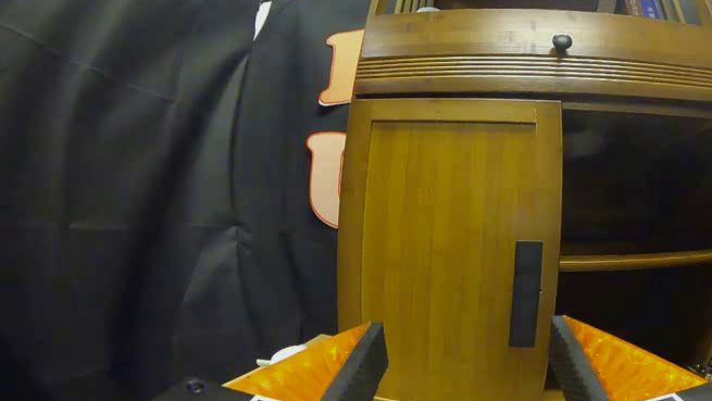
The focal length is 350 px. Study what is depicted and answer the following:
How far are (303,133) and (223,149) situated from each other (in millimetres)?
296

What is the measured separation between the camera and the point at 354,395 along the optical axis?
10.2 cm

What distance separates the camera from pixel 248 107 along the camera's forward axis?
1170 millimetres

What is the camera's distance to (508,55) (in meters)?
0.331

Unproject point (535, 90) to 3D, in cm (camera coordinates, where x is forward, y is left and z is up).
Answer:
(31.4, -18.5, 13.3)

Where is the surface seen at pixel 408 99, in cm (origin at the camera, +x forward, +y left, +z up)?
(37.5, -5.5, 12.9)

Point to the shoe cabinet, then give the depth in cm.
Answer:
(546,64), 31.0 cm

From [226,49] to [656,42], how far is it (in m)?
1.303

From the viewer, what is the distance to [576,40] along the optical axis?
0.969 ft

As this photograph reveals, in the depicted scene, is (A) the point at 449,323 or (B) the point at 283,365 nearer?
(B) the point at 283,365

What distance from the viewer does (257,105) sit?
117.4 cm

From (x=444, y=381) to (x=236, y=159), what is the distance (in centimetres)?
103.7

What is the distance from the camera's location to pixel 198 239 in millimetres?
1068

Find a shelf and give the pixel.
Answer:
(644, 260)

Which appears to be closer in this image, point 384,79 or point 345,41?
point 384,79

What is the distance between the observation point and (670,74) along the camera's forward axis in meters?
0.241

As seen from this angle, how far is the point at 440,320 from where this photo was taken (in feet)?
1.150

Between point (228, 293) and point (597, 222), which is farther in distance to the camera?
point (228, 293)

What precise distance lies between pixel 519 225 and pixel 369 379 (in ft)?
0.856
